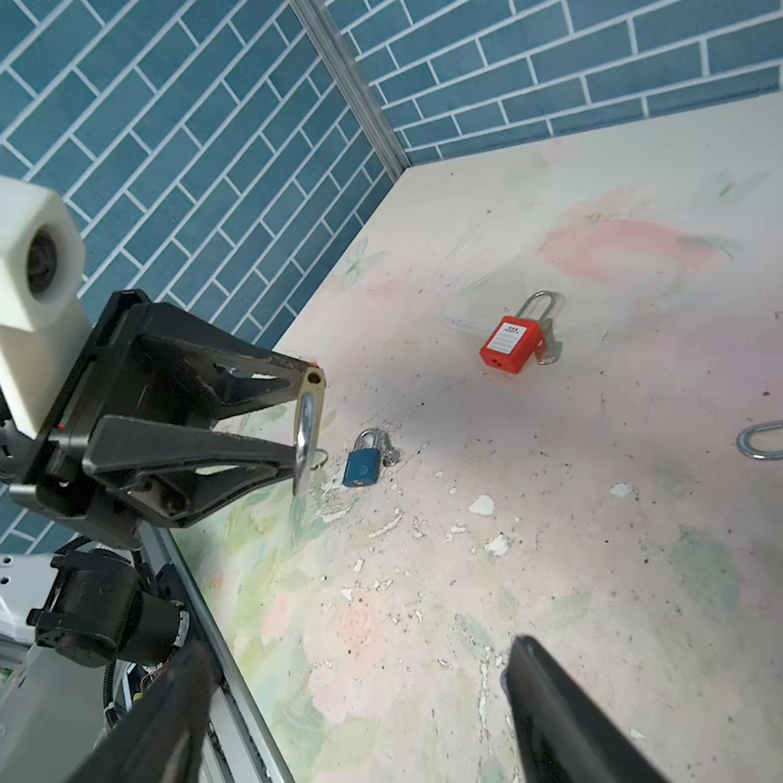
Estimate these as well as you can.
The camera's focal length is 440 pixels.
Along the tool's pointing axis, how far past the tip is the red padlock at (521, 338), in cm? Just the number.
33.1

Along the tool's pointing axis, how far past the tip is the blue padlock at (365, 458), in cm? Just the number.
32.7

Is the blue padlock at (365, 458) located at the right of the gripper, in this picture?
yes

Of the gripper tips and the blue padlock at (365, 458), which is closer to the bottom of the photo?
the gripper tips

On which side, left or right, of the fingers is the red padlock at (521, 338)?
right

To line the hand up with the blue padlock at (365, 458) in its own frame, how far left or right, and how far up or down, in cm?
right: 1.8, down: 16.2

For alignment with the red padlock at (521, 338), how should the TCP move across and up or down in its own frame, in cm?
right: 16.2, down: 4.1

